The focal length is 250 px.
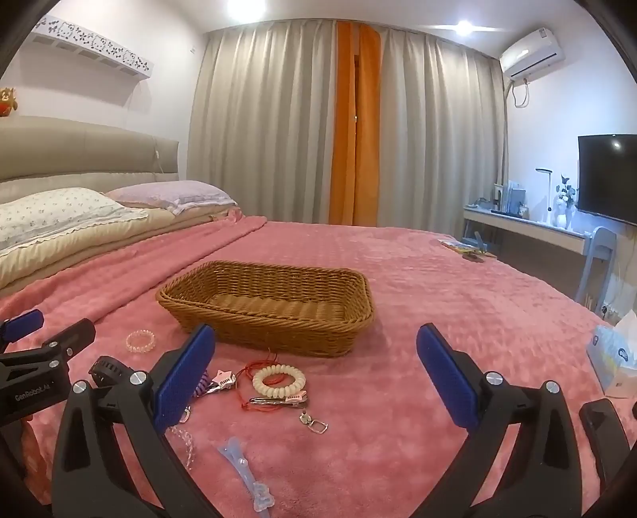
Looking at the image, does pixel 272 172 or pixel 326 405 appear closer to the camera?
pixel 326 405

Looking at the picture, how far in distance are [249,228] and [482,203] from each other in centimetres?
193.9

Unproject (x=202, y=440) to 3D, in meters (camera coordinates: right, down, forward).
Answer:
(-0.095, 0.150, 0.145)

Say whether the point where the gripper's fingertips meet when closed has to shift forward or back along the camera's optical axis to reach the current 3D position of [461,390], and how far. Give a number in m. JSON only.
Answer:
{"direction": "back", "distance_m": 0.064}

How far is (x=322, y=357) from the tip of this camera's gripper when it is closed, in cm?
17.1

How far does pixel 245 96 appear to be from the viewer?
1.818m

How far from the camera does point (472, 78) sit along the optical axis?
1613mm

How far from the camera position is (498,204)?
1.805 meters

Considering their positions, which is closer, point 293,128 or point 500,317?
point 500,317

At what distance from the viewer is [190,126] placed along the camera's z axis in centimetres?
191.7

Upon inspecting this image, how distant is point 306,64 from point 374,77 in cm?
62.6

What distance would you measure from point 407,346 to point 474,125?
245.6 cm

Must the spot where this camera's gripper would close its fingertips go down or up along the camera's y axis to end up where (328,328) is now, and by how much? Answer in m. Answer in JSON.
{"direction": "down", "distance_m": 0.035}

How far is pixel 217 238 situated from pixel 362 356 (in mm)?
751

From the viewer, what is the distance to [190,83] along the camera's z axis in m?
1.691

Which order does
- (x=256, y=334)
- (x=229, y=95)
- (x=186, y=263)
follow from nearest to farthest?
(x=256, y=334), (x=186, y=263), (x=229, y=95)

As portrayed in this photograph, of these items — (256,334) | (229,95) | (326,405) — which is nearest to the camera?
(326,405)

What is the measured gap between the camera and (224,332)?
279 mm

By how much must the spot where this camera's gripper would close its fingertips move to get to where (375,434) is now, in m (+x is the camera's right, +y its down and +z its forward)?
(0.048, 0.113, 0.038)

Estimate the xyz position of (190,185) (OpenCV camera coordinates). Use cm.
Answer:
(-64.7, -37.2, 108.8)

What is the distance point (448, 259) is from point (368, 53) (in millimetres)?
2109

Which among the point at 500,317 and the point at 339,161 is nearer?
the point at 500,317

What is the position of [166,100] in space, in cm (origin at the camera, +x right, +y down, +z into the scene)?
(-125.9, -131.8, 143.0)

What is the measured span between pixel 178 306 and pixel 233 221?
107.9 centimetres

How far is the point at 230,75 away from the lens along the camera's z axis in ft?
5.787

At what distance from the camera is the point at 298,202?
6.711ft

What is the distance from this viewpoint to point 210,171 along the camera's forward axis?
2027mm
